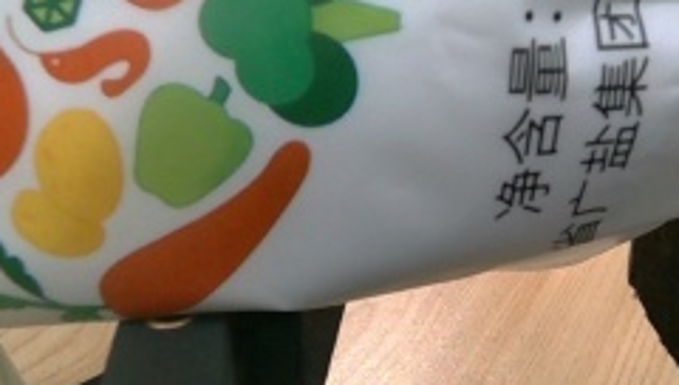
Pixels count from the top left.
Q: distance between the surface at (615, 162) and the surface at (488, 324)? The distance from the surface at (615, 162) to the surface at (488, 324) is 13.8 cm.
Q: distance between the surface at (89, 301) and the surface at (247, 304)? The distance from the surface at (89, 301) to the surface at (247, 304) is 1.6 cm.
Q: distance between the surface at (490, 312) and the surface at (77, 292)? The distance from the surface at (490, 312) to the surface at (77, 292) is 14.5 cm.
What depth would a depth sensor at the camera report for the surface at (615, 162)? The surface at (615, 162) lies at roughly 5.6 cm from the camera.
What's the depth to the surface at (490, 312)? The z-distance from the camera to the surface at (490, 312) is 18.9 cm.
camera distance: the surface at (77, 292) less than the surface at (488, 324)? yep
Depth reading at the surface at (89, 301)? The image puts the surface at (89, 301) at a depth of 6.7 cm.
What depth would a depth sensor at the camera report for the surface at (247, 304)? The surface at (247, 304) lies at roughly 6.4 cm from the camera.
